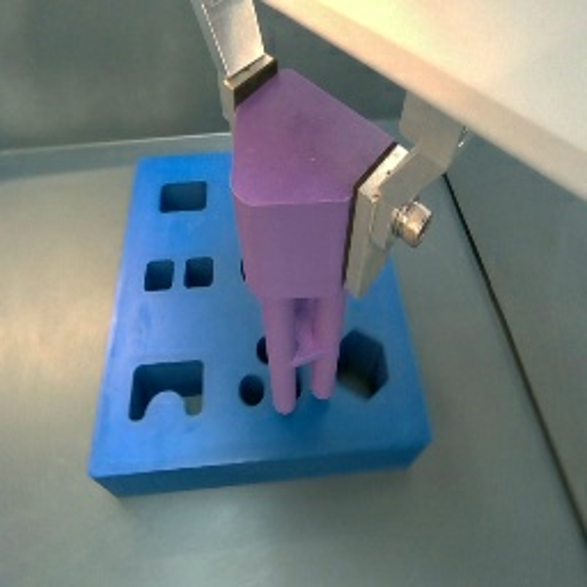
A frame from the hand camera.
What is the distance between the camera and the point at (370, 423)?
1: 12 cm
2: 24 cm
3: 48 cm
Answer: 2: 24 cm
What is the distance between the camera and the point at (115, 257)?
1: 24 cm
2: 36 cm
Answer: 2: 36 cm
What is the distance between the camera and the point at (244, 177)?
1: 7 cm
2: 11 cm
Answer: 2: 11 cm
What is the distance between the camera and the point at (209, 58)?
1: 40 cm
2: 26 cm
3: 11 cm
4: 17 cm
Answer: 1: 40 cm
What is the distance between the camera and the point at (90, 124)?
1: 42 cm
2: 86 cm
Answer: 1: 42 cm
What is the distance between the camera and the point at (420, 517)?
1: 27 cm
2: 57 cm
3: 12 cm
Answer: 1: 27 cm
